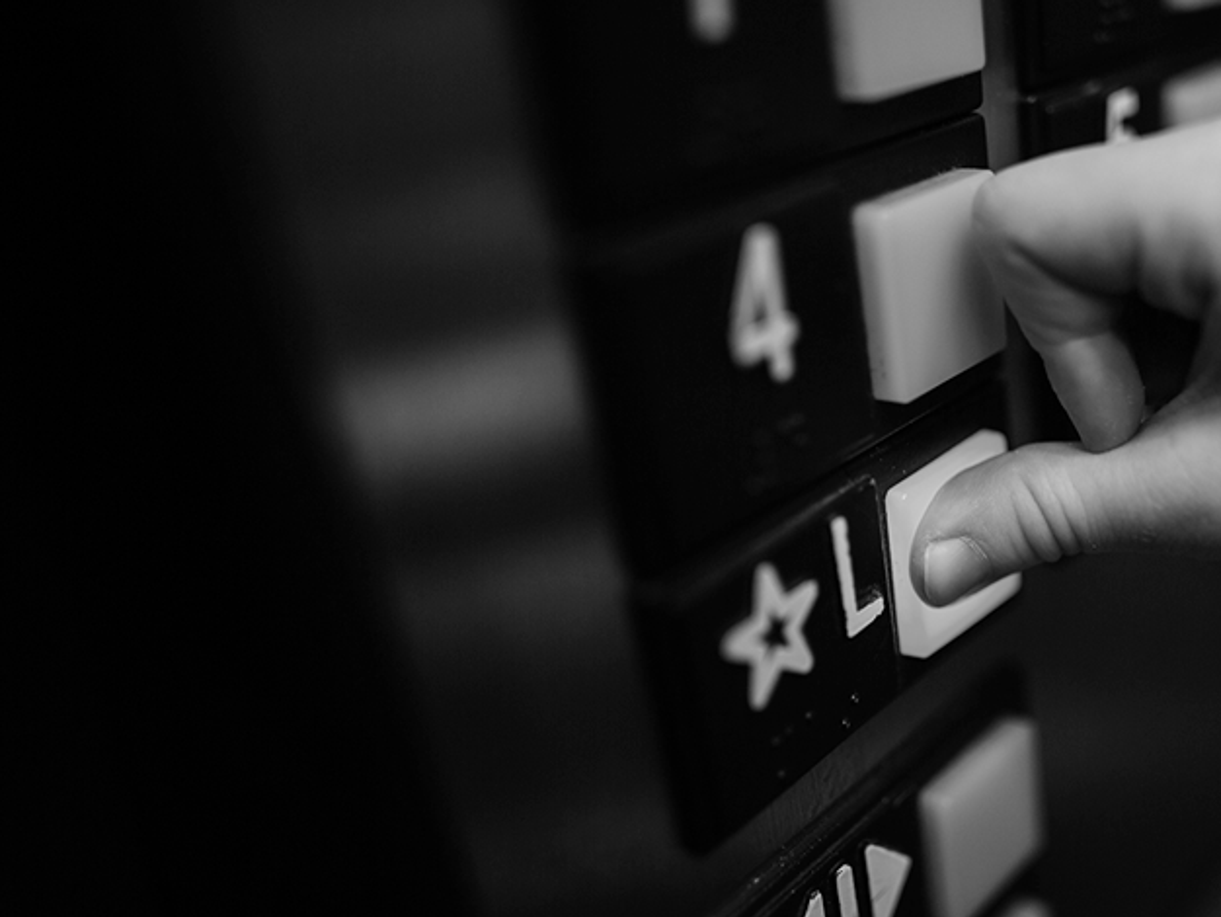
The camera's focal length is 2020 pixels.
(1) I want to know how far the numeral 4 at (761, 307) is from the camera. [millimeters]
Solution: 198 millimeters
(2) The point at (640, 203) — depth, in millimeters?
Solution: 186 millimeters
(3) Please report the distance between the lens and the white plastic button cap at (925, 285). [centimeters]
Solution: 21.6 centimeters
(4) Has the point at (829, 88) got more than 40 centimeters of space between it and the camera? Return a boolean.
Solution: false
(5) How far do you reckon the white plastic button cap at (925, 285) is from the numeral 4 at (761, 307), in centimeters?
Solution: 2.4 centimeters
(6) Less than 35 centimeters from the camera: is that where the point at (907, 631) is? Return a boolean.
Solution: true
